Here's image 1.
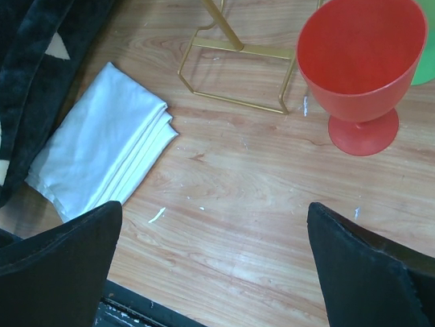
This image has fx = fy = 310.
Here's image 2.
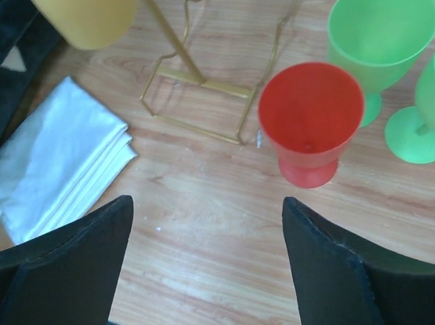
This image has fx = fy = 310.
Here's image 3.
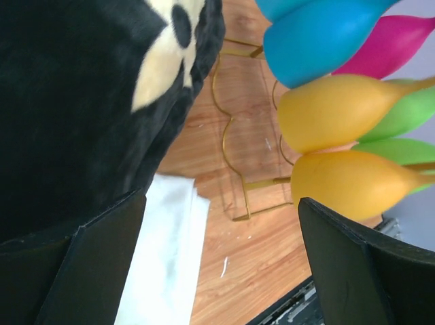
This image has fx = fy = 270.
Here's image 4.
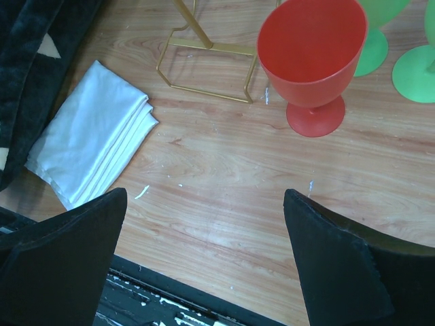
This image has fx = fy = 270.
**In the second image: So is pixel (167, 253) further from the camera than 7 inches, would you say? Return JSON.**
{"value": true}

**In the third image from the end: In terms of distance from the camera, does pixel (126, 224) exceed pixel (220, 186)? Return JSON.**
{"value": false}

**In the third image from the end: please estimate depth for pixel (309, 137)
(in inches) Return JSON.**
{"value_in": 13.5}

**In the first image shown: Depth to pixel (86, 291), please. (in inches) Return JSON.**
{"value_in": 4.5}

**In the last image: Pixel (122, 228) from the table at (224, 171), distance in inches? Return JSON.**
{"value_in": 7.8}

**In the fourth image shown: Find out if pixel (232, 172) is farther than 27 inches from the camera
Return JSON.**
{"value": false}

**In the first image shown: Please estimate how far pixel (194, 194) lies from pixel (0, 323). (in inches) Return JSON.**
{"value_in": 14.0}

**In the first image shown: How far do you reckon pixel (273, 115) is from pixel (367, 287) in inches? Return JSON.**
{"value_in": 13.1}

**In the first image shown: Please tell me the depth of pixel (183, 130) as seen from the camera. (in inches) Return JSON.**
{"value_in": 18.0}

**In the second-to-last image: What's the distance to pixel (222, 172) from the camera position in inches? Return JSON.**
{"value_in": 18.3}

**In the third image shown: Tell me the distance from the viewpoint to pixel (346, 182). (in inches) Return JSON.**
{"value_in": 10.1}

